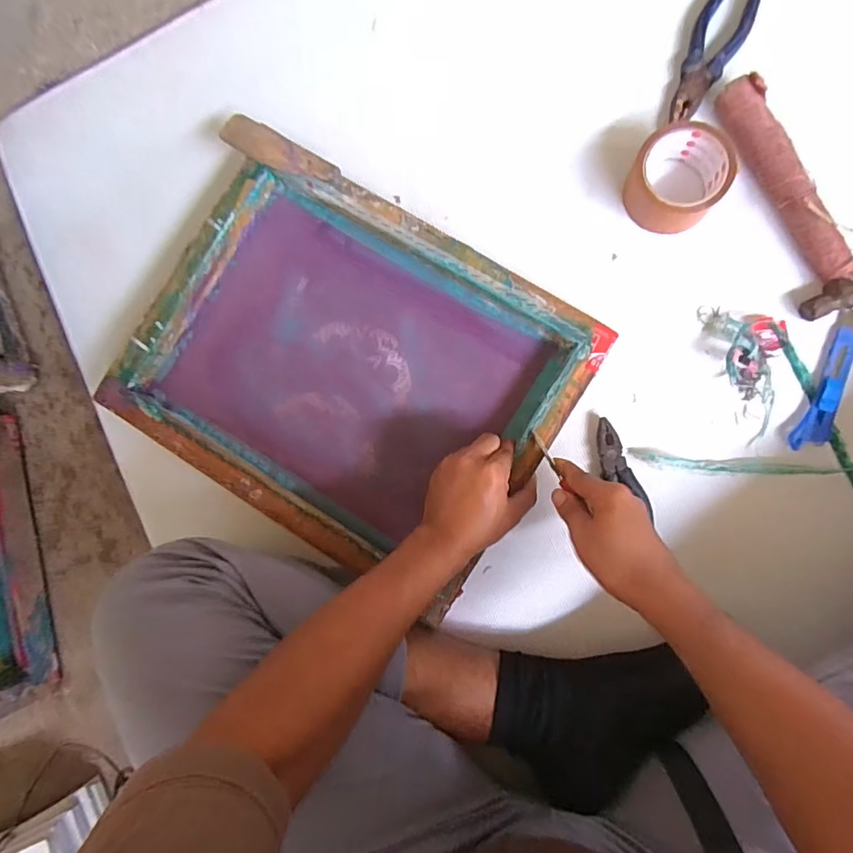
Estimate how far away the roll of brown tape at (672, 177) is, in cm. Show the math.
Edge pixels: (625, 179), (735, 178)
True size ≈ 11.5 cm
Size in the image = √((735 − 625)² + (179 − 178)²) = 110 px
Focal length ≈ 490 px
Depth = focal length × true size / size in the image = 490 × 11.5 / 110 = 51.2 cm
